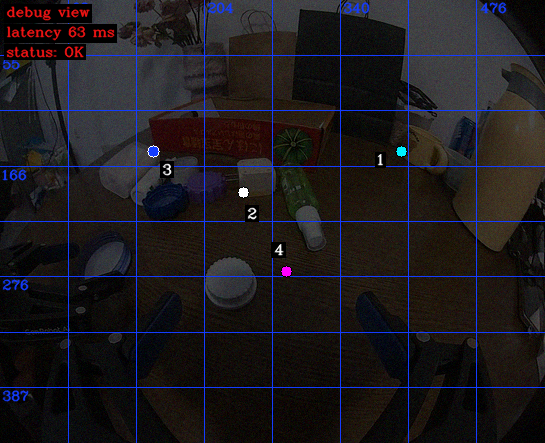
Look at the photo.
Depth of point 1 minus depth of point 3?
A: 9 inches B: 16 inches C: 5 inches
C
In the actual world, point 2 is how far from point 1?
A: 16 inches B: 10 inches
A
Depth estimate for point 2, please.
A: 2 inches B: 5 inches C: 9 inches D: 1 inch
C
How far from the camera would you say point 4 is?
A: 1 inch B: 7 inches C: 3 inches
B
